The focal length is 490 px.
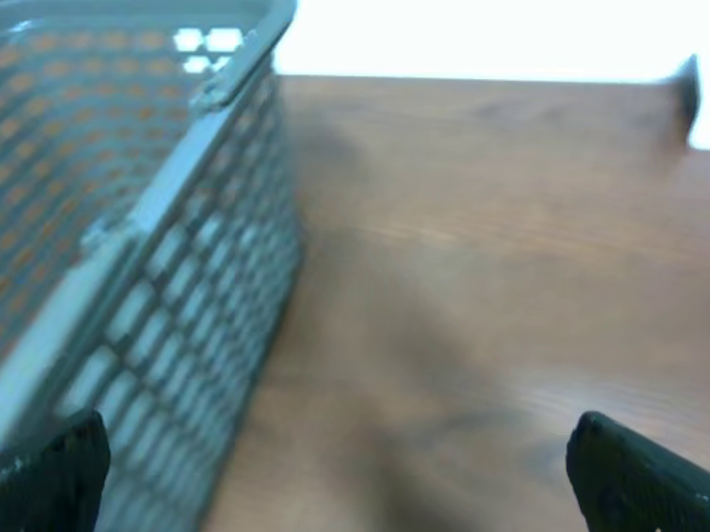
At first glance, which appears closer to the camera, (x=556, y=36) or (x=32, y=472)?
(x=32, y=472)

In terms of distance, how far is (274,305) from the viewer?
17.25 inches

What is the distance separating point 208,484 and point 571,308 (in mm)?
358

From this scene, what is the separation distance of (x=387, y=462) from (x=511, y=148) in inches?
16.73

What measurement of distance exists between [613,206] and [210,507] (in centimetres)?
50.4

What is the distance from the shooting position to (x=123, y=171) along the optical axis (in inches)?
19.73

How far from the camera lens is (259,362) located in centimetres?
43.7

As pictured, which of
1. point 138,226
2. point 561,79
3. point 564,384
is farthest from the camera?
point 561,79

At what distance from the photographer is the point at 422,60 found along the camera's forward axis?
751 mm

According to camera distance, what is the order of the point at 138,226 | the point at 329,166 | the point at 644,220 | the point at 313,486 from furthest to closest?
1. the point at 329,166
2. the point at 644,220
3. the point at 313,486
4. the point at 138,226

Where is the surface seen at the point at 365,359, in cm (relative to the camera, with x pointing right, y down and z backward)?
(0.9, 8.7, -45.2)

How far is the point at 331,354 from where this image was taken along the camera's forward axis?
45.9 centimetres

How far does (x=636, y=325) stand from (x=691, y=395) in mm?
72

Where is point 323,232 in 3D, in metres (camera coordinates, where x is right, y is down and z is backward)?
(-0.037, -0.039, -0.562)

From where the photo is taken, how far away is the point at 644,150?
602 mm

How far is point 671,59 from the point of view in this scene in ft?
2.205

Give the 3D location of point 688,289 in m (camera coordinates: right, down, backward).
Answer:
(0.316, 0.022, -0.471)

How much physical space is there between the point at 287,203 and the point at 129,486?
249 millimetres

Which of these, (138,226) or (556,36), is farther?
(556,36)

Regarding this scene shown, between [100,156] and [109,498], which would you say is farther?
[100,156]

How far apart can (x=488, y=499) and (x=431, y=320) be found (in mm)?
165

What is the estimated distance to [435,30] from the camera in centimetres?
71.2

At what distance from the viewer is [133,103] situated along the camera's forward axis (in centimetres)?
43.9
